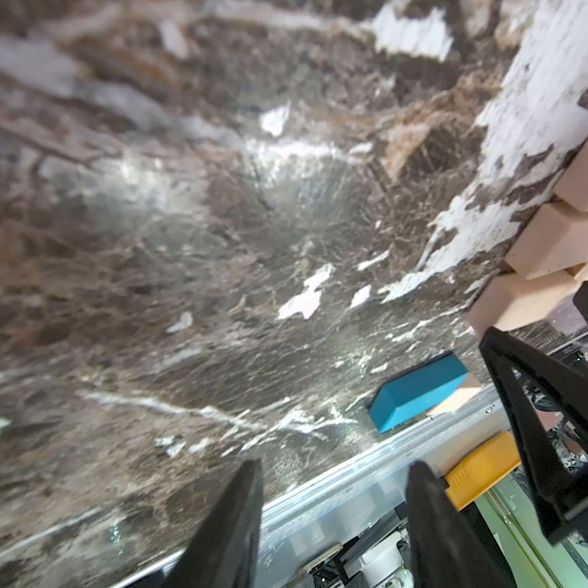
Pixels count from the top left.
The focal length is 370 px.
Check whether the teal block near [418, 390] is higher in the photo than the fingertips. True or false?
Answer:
true
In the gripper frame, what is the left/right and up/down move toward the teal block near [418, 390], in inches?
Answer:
1.8 inches to the right; 2.4 inches down
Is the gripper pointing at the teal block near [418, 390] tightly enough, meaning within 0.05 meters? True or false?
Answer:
false
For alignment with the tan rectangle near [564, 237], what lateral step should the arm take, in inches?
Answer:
3.6 inches to the right
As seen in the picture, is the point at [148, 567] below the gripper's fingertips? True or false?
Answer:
true
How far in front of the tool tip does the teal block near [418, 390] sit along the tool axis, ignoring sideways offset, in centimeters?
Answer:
9.5 centimeters
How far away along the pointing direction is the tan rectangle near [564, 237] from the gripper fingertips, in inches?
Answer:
3.0 inches
